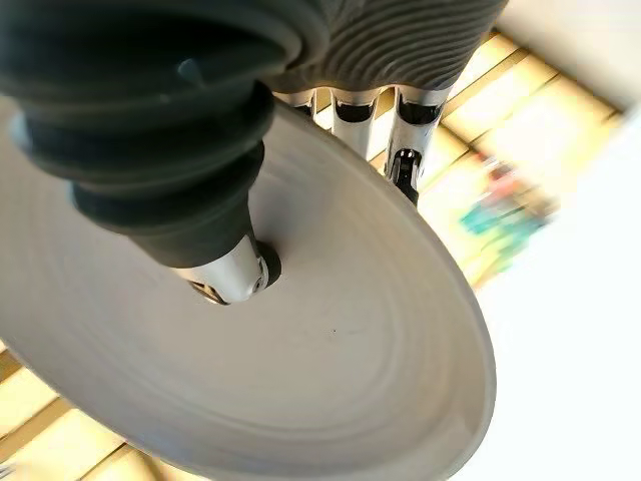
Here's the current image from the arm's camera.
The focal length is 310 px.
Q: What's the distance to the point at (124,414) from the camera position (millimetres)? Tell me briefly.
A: Around 189 mm.
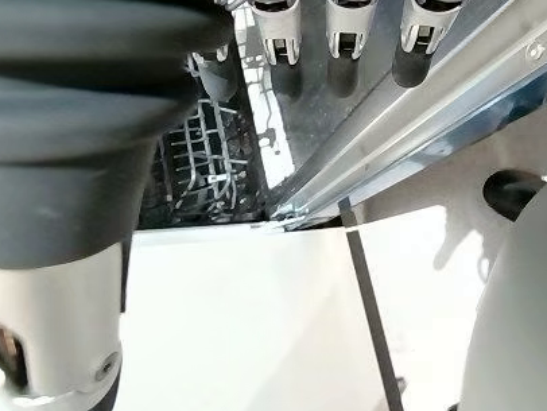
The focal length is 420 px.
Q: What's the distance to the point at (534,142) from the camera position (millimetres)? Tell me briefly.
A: Around 623 mm.
